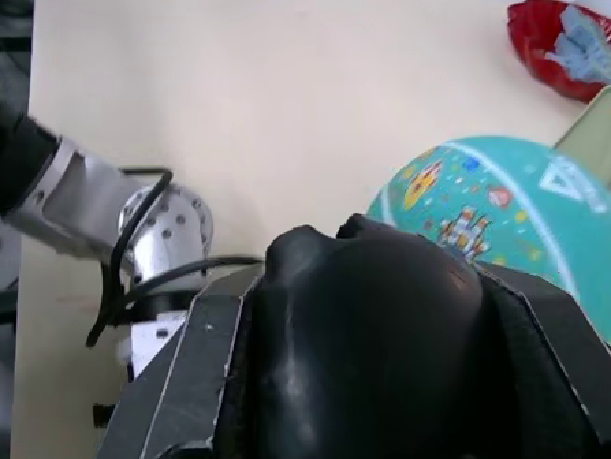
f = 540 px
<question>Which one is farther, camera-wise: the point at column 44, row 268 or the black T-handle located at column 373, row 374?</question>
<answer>the point at column 44, row 268</answer>
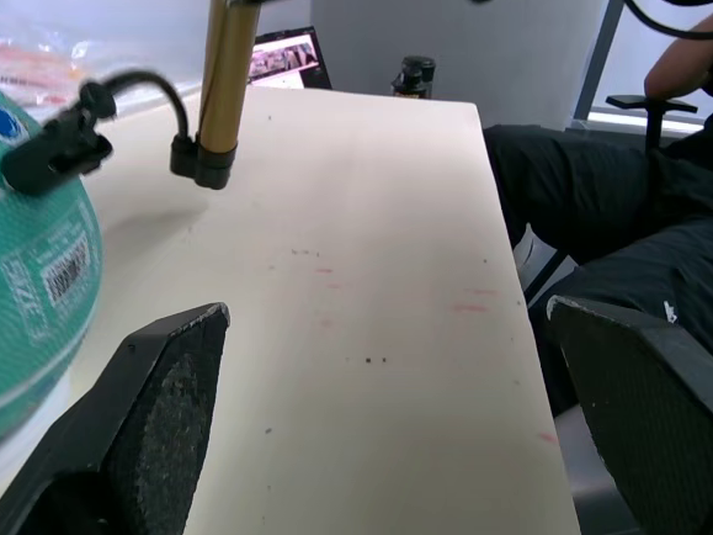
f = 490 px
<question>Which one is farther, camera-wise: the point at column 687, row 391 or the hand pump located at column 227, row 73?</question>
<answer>the hand pump located at column 227, row 73</answer>
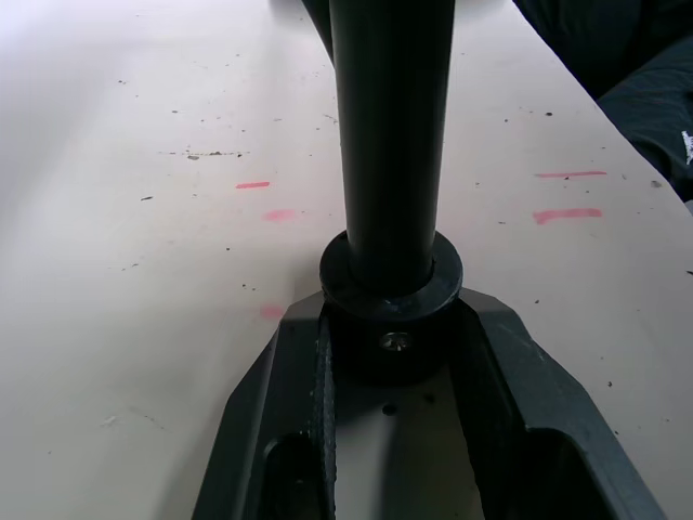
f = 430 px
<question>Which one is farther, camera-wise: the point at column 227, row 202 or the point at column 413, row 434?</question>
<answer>the point at column 227, row 202</answer>
